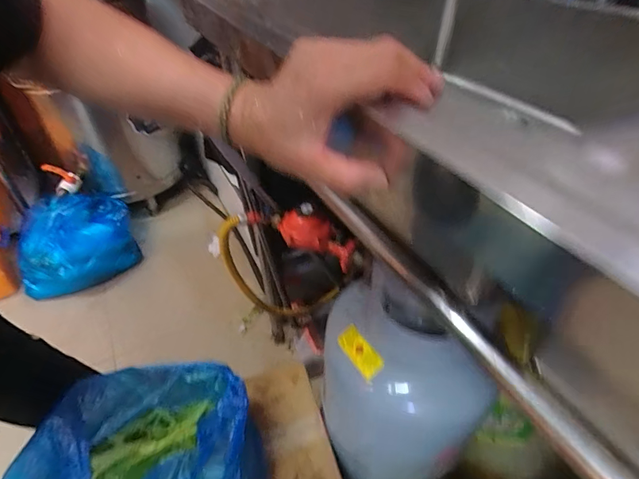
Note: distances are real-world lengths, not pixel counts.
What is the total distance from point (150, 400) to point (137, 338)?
0.687 metres

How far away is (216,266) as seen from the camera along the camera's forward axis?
1310 mm

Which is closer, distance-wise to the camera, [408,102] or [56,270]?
[408,102]

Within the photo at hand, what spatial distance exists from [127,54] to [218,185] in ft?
4.027

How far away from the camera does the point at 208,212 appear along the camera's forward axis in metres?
1.387

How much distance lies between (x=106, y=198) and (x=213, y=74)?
4.017ft

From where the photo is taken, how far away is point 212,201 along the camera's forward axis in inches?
57.06

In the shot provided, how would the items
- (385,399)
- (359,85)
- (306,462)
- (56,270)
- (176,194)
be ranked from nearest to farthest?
(359,85), (385,399), (306,462), (56,270), (176,194)

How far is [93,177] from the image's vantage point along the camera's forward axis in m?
1.298

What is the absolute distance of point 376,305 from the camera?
0.548m

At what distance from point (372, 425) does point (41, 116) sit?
132.0 centimetres

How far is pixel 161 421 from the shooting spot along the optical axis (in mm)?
593

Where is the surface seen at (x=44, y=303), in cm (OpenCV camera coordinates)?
(-86.1, 20.1, 118.5)

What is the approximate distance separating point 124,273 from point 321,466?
97.7 centimetres

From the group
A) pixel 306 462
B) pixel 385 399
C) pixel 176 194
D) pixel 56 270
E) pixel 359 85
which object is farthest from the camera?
pixel 176 194

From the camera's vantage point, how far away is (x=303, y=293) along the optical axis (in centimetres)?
109.4

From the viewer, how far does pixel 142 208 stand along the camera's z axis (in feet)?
4.608

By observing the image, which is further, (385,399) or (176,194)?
(176,194)

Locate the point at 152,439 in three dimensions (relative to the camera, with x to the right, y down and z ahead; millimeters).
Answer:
(-256, 306, 580)

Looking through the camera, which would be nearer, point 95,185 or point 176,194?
point 95,185

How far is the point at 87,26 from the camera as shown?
0.271 meters

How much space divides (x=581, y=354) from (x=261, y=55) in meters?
0.560

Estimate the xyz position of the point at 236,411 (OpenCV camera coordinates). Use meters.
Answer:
(-0.129, 0.266, 0.586)
